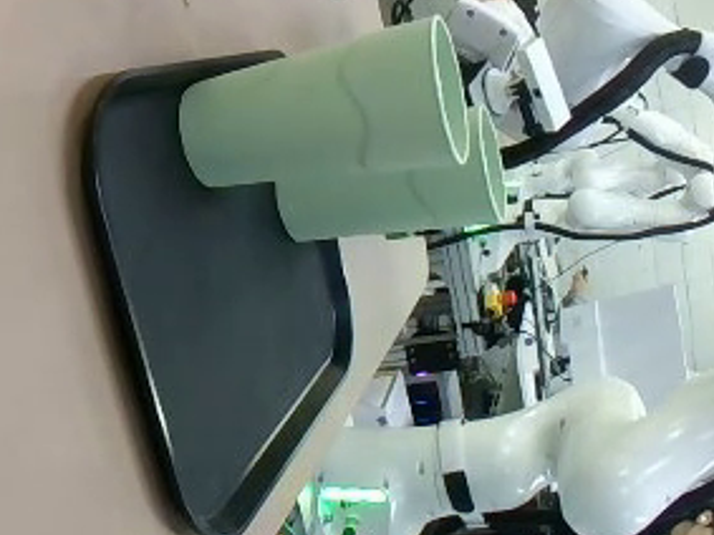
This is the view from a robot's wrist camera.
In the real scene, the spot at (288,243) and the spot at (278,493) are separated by nineteen centimetres, point to point.
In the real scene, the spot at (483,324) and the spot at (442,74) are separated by two hundred three centimetres, point to point.
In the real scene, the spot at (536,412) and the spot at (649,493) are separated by seventeen centimetres, point to point.
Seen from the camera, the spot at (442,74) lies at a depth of fifty-two centimetres.
